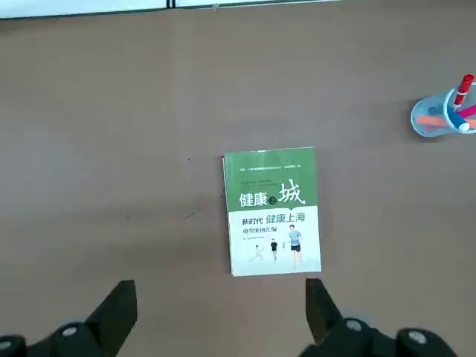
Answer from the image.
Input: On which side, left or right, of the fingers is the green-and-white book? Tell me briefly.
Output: I'd say right.
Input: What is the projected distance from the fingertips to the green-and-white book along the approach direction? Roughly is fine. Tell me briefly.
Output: I'd say 40 centimeters.
